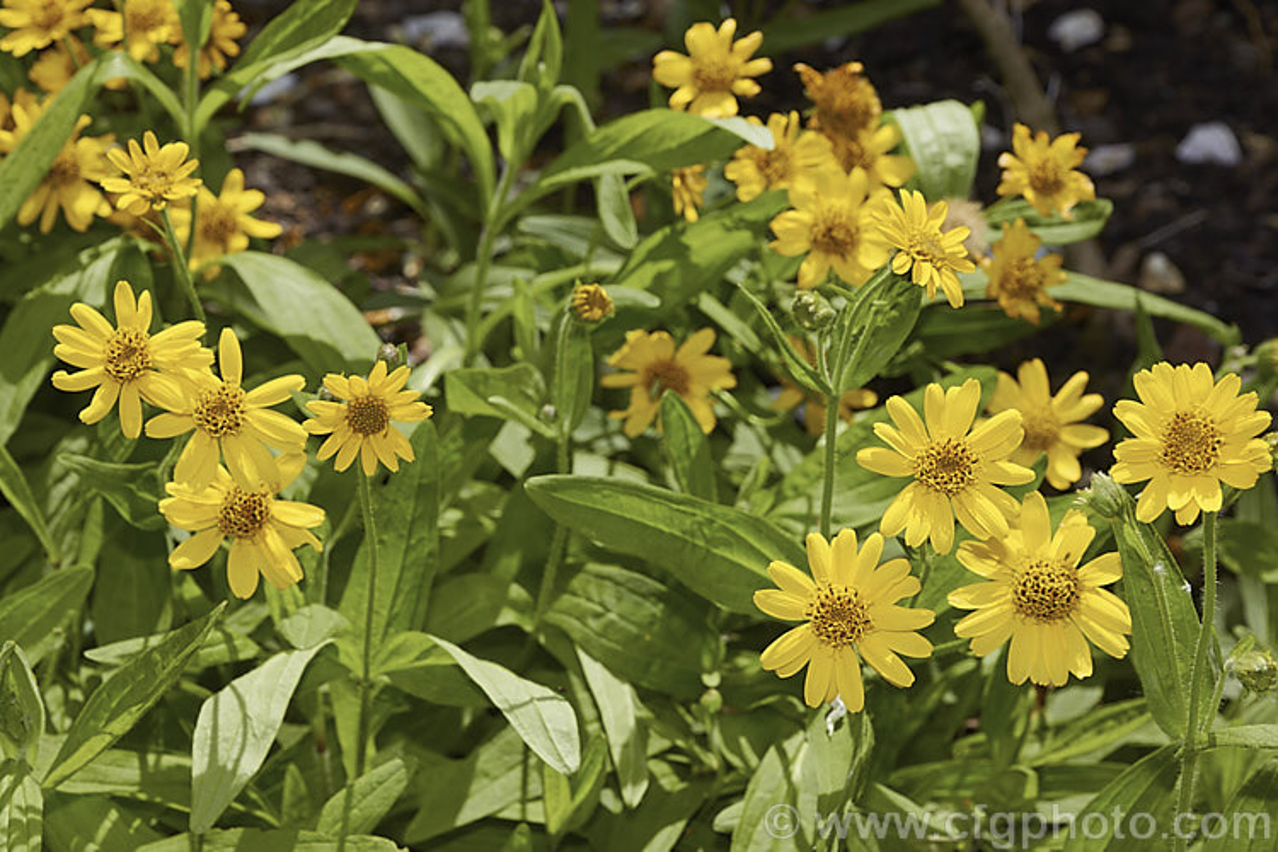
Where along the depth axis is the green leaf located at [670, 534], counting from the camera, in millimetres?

Roughly 553 millimetres

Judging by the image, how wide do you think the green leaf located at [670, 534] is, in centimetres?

Roughly 2.0 centimetres

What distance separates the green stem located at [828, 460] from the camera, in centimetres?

Roughly 52.2 centimetres

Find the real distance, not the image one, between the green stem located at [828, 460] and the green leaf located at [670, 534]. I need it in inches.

Roughly 2.2 inches

